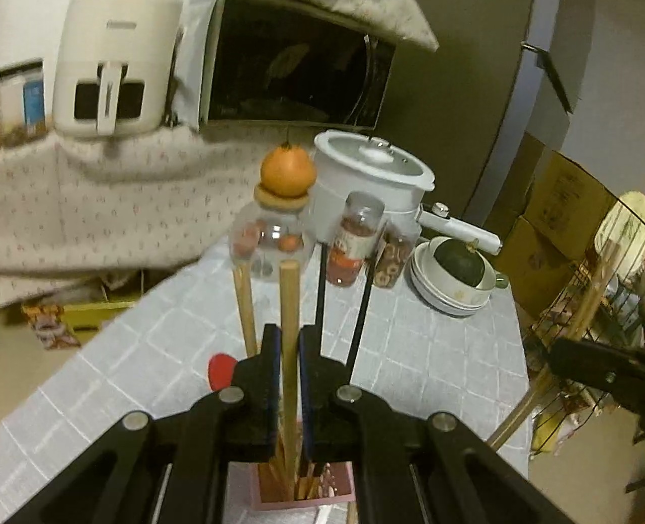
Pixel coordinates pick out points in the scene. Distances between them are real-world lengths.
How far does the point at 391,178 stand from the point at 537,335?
52.4cm

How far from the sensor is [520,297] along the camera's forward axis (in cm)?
109.9

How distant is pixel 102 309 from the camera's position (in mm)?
475

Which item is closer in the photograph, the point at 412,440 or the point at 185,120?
the point at 412,440

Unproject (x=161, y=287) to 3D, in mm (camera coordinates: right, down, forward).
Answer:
(-229, 37, 400)

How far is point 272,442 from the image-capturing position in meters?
0.066

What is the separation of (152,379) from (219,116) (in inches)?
17.31

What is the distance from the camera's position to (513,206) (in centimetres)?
96.0

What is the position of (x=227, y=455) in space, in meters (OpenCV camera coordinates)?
(-0.023, 0.049, 0.064)

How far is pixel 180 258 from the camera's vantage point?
1.956ft

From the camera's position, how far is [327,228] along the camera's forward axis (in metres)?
0.553

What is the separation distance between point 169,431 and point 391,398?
35.1 cm

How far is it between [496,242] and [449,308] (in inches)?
8.21

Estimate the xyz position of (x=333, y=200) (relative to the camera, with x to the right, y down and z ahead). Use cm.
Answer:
(1.9, -10.3, 51.8)

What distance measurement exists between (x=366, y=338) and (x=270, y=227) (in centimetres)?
21.2

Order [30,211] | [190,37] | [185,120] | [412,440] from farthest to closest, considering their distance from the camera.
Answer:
[185,120], [190,37], [30,211], [412,440]

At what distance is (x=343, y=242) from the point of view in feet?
1.525

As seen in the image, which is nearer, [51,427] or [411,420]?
[411,420]

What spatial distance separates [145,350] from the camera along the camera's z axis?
0.316 m

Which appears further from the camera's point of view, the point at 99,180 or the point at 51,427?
the point at 99,180

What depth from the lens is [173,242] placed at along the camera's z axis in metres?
0.587

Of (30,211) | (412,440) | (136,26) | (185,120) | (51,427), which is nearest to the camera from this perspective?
(412,440)

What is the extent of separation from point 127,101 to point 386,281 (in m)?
0.555
